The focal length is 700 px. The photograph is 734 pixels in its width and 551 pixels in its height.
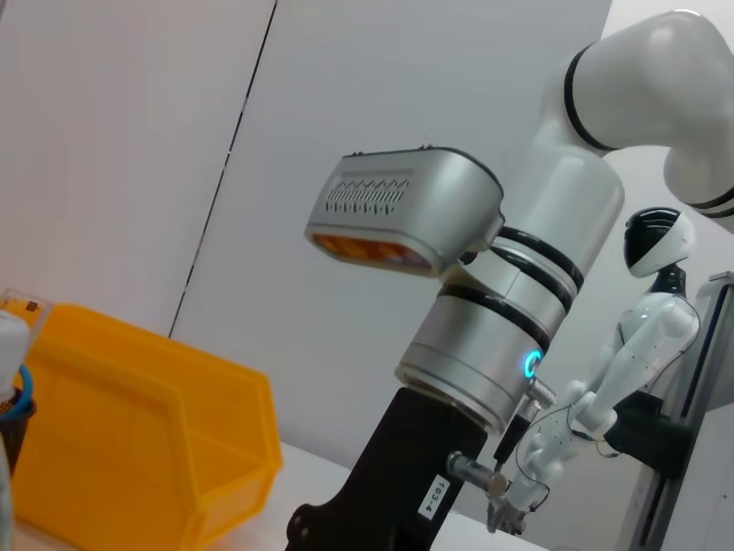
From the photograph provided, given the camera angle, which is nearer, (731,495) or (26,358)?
(26,358)

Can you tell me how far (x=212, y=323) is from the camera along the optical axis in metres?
0.89

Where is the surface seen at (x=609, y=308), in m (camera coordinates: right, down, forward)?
(0.825, 0.099, 2.323)

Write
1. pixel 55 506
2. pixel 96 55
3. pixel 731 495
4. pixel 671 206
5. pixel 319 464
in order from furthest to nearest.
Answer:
pixel 671 206
pixel 731 495
pixel 319 464
pixel 96 55
pixel 55 506

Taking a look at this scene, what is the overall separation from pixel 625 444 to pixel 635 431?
0.05 m

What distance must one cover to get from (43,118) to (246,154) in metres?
0.34

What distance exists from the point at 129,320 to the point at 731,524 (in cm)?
160.0

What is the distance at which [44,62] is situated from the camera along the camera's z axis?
1.801 ft

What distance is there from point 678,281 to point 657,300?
0.14 meters

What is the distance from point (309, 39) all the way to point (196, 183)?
0.23m

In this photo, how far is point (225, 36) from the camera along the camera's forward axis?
0.79 m

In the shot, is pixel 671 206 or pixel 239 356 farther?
pixel 671 206

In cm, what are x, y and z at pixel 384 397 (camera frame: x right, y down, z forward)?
(3.0, 14.4, 83.9)

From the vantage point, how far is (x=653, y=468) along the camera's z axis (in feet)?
6.07

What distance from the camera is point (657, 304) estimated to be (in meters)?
1.83

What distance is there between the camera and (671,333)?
1.75 metres

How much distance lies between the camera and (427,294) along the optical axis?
0.84 metres

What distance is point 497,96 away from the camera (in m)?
0.83

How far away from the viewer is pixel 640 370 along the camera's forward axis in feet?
5.84

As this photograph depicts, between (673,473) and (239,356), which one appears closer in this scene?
(239,356)

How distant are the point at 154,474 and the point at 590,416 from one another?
1.59m

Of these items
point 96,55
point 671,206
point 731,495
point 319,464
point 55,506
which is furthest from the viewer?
point 671,206

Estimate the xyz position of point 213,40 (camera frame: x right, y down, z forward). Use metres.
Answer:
(-0.160, -0.260, 0.771)
